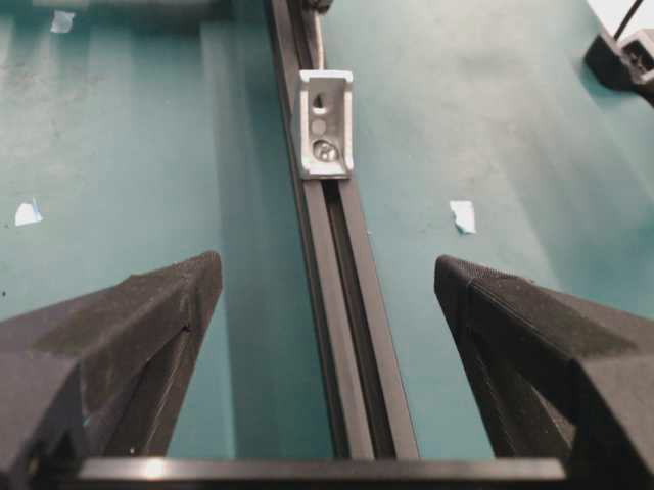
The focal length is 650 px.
depth excess of point (627, 95) over point (352, 441): 7.3 in
range delta point (548, 52) minus point (320, 348): 6.7 in
point (188, 71) minus point (376, 300) depth: 4.3 in
measured distance point (188, 71) to point (627, 95): 9.5 in
point (365, 251) distance from viewpoint: 8.6 in
Euclidean point (352, 441)–point (548, 52): 11.3 in
